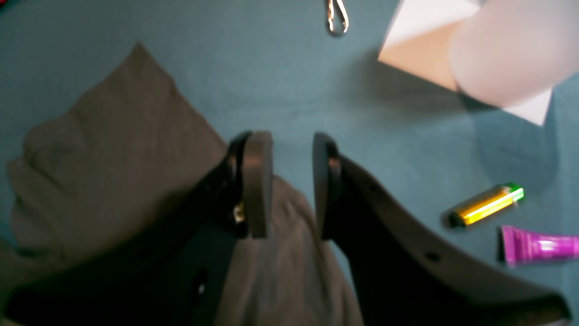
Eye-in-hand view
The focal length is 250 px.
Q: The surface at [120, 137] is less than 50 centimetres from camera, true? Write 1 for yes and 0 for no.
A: 1
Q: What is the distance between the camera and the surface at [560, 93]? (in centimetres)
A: 20.2 centimetres
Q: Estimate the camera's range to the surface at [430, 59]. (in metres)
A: 0.206 metres
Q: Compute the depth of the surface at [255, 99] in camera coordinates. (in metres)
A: 0.205 metres
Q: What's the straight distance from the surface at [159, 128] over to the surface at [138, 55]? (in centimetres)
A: 6.8 centimetres
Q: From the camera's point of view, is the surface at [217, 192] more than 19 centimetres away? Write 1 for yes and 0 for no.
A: 0
